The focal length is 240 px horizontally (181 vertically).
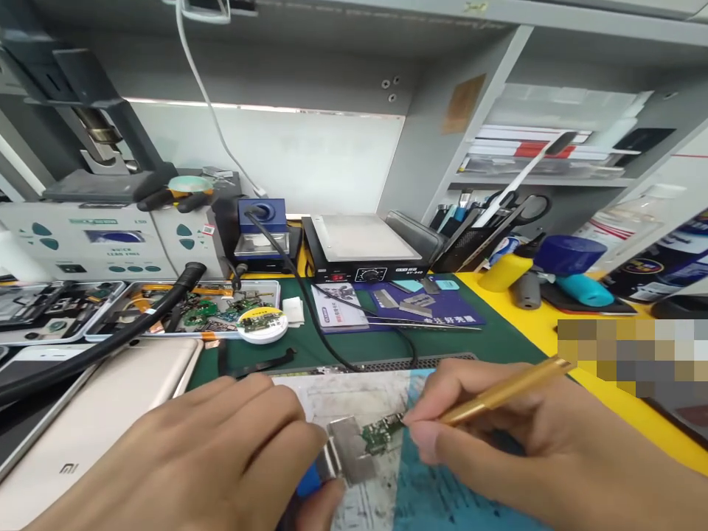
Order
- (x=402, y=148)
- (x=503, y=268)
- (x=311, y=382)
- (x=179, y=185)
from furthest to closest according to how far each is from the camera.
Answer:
1. (x=402, y=148)
2. (x=503, y=268)
3. (x=179, y=185)
4. (x=311, y=382)

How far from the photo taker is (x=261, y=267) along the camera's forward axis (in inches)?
12.52

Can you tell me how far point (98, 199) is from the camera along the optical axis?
19.3 centimetres

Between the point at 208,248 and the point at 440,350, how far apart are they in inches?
11.11

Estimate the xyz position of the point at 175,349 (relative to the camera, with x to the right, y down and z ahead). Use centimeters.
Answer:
(-16.3, 10.3, 19.2)

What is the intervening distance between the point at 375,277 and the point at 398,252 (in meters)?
0.05

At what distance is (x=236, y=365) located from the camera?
202mm

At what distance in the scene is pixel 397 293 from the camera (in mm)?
327

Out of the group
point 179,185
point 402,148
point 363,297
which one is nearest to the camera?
point 179,185

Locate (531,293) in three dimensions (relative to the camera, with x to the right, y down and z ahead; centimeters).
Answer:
(22.4, 4.8, 34.9)

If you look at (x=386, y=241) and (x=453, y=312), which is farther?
(x=386, y=241)

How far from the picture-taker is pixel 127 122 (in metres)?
0.20

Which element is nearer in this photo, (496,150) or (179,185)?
(179,185)

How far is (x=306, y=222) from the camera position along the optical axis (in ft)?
1.38

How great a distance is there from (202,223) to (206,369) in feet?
0.61

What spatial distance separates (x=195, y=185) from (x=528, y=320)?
0.44 metres

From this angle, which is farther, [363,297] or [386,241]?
[386,241]

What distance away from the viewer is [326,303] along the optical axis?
28.4 cm

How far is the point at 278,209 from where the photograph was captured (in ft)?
1.09

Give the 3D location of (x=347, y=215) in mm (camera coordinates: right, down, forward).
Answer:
(-15, -122, 439)

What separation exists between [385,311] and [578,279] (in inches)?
10.77

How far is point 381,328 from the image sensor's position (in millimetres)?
266

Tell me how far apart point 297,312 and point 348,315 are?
5.9 cm
